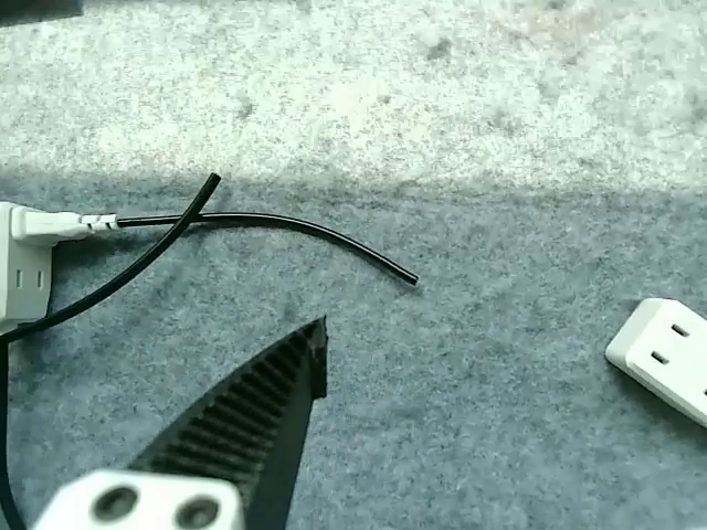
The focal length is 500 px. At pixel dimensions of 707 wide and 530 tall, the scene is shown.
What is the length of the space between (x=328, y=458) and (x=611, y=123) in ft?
0.572

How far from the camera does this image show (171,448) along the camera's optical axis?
0.087m

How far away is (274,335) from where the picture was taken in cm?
20.5

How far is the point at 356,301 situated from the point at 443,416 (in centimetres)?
5.7

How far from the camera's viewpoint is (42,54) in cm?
22.6

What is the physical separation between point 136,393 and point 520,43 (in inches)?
8.49

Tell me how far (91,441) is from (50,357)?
1.59 inches

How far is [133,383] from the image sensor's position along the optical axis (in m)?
0.213

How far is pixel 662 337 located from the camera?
0.570 feet

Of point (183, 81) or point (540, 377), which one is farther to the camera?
point (183, 81)

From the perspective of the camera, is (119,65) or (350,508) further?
(119,65)

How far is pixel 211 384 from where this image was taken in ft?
0.684

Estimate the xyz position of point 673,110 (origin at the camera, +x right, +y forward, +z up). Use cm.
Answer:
(12.5, 19.6, 6.1)

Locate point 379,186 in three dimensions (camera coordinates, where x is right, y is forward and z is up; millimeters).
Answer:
(11, 206, 33)

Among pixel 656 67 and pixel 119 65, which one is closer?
pixel 656 67

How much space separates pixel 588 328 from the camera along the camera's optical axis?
0.194m

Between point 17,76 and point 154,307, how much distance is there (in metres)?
0.125

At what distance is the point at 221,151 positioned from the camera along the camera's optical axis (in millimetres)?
214

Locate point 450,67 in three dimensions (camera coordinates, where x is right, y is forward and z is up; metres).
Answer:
(0.040, 0.206, 0.082)

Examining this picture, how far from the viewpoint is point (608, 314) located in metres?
0.193

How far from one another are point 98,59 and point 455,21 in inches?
6.17
